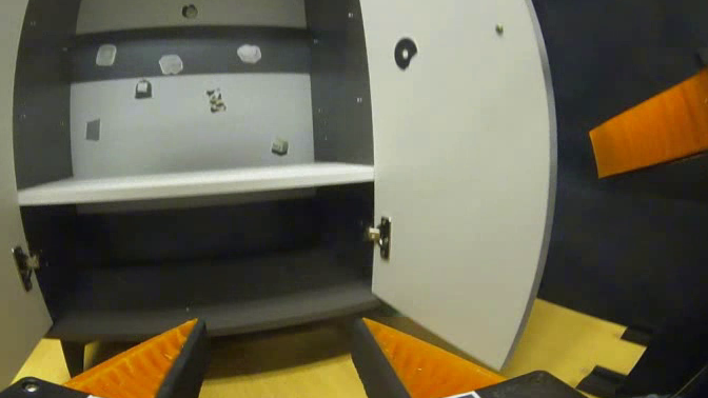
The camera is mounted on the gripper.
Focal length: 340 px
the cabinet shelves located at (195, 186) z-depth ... 12.8 inches.
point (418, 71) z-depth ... 13.3 inches.
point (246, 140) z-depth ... 24.9 inches.
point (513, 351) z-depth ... 10.5 inches.
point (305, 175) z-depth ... 15.6 inches.
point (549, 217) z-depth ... 9.4 inches.
